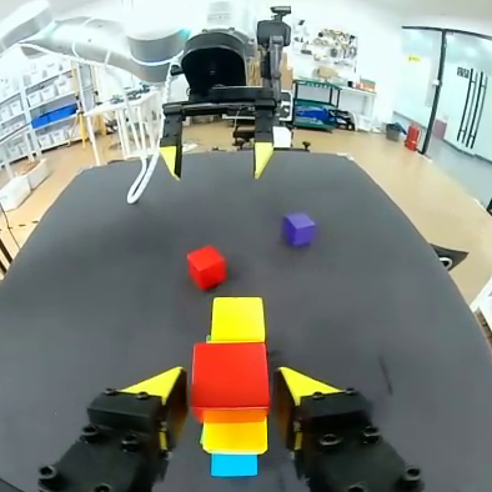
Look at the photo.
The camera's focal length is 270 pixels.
Knock the red cube at x=205, y=262 into the purple cube at x=297, y=225: which way does the purple cube at x=297, y=225 go on camera, left or right?
right
If a sensor reports each object's distance from the lens in meters, which reading would be lower, the yellow cube at x=239, y=321 or the red cube at x=205, y=262?
the yellow cube
If a card slides sideways across the lens and the purple cube at x=297, y=225 is still visible after the red cube at x=205, y=262 is hidden, which side did the card come from, right or left?
left
If you cropped rows off the top of the photo one at a time, which of the purple cube at x=297, y=225 or the yellow cube at x=239, y=321 would disappear first?
the purple cube
